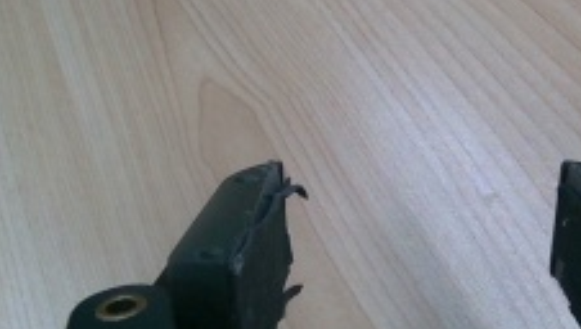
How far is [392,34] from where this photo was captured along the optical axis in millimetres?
203

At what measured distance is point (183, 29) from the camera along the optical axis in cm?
22.7

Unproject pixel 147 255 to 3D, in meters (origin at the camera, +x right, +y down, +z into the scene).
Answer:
(-0.043, 0.028, 0.182)

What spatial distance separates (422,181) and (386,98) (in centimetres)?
3.4

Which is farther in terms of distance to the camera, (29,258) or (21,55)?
(21,55)

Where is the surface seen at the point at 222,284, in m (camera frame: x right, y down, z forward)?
(-0.008, 0.015, 0.070)

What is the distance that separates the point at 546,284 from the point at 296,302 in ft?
0.233

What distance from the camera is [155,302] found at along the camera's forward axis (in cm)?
7.1

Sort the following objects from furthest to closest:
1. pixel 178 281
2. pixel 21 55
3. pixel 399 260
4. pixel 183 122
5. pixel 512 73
pixel 21 55, pixel 183 122, pixel 512 73, pixel 399 260, pixel 178 281

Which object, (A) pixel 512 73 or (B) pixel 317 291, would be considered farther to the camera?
(A) pixel 512 73

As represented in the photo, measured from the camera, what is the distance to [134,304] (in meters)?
0.071

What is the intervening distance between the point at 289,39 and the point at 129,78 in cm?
6.1

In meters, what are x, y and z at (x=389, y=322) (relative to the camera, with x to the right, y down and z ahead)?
(0.028, 0.044, 0.153)

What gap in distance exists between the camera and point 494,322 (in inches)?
5.74

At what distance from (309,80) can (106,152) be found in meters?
0.075

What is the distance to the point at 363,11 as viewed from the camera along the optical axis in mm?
212

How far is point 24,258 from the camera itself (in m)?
0.192

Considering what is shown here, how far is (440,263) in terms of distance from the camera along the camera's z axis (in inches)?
6.20

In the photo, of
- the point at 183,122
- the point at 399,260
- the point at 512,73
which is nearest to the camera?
the point at 399,260

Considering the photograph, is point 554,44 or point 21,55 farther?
point 21,55

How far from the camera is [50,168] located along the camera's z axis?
8.16 inches

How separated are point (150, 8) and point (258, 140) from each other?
0.272 feet

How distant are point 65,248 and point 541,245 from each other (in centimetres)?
14.8
